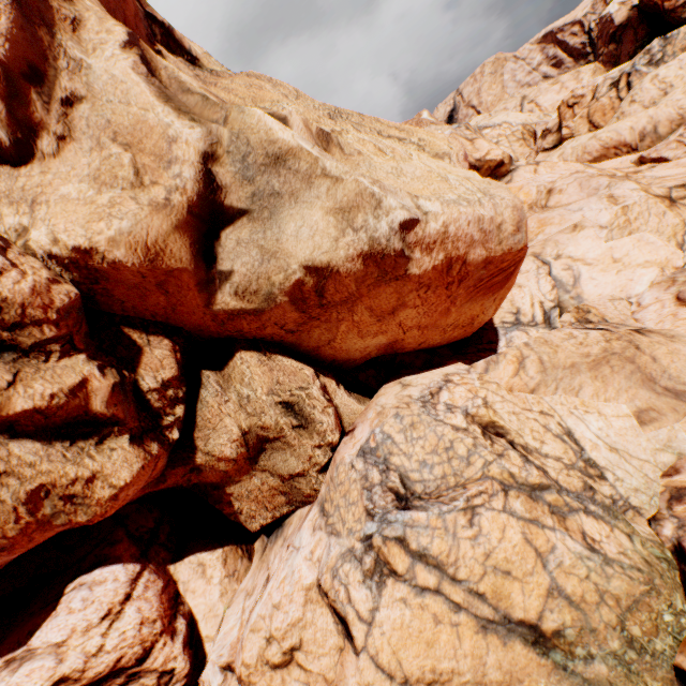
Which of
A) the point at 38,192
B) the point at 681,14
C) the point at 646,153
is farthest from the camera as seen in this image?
the point at 681,14

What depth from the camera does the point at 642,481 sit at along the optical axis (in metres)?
7.48

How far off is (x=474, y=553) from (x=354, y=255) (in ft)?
18.7

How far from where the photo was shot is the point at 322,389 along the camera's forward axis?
8867mm

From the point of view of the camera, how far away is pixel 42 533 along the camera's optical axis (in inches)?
270

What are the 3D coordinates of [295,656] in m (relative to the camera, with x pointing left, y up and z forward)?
(0.90, -5.91, 6.47)

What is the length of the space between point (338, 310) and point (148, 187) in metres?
4.15

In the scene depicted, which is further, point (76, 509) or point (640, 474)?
point (640, 474)

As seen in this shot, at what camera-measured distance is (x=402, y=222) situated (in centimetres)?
592

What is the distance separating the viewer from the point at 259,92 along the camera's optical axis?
12.6 metres

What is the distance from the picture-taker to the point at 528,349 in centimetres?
938

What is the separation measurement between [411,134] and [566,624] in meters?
12.7

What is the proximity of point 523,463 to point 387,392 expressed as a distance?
3430 millimetres

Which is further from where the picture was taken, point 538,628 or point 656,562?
point 656,562

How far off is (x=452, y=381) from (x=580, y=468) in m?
3.29

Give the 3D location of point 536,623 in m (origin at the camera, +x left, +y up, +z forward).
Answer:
(-3.26, -4.73, 5.79)

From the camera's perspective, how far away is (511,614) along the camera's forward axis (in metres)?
5.82

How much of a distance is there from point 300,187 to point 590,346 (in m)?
8.18

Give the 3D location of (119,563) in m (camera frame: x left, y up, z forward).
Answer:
(5.98, -5.89, 9.17)

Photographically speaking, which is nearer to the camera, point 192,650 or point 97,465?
point 97,465

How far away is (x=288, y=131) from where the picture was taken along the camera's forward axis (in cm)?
618

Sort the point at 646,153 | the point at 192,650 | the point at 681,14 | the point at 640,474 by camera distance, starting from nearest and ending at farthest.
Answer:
the point at 640,474
the point at 192,650
the point at 646,153
the point at 681,14

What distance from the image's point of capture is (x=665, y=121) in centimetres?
1625
